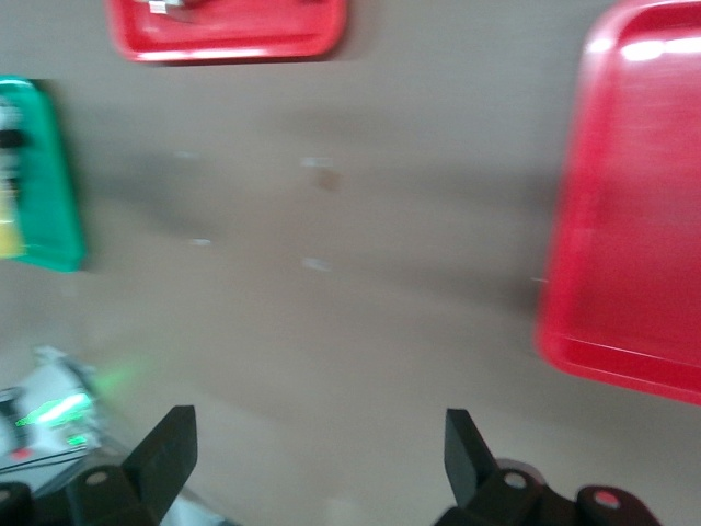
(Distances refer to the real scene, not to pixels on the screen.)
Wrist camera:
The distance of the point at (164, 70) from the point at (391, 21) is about 32.9cm.
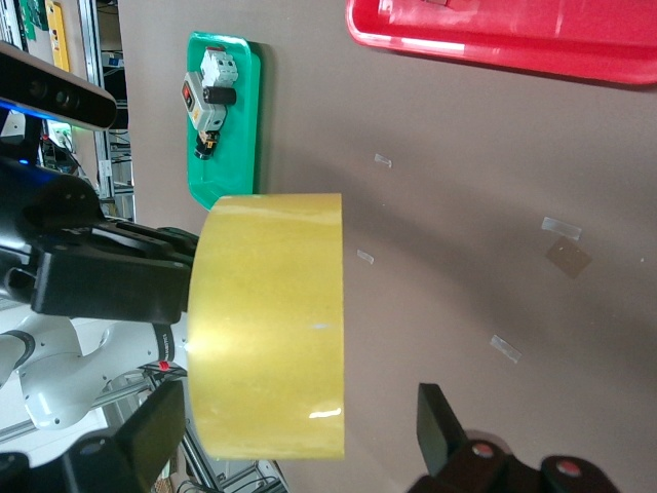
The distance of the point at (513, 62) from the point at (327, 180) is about 29.2cm.
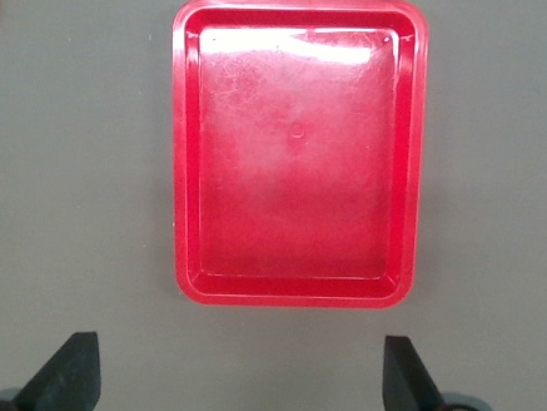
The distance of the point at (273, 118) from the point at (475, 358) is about 37.5cm.
